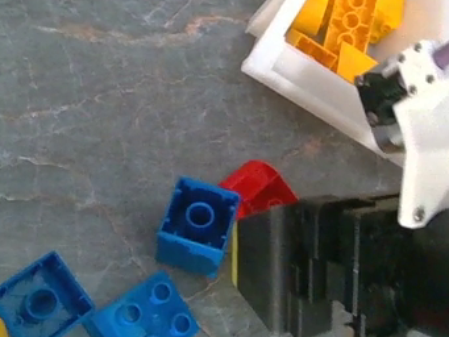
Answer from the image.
Someone ordered these by distance from the lens, farthest first: the yellow lego at [310, 17], then the blue lego at [194, 234]. Is that wrong or correct? -> correct
To shift a zoomed-in viewing window from the yellow lego at [310, 17] over to the blue lego at [194, 234], would the window move left or right? -> left
Is the yellow lego at [310, 17] less or more of a hazard to an arm working on the right side of the view than to one on the left? -> more
If both were identical tools, which would look larger to this wrist camera, the blue lego at [194, 234] or the yellow lego at [310, 17]? -> the blue lego
Mirror the photo across its vertical centre line. From the blue brick at [149, 323], which way is the red lego at [257, 182] now, right or left? -> left
From the camera's view, is the claim 'the blue brick at [149, 323] is not right of the red lego at [257, 182]' mistaken? -> no
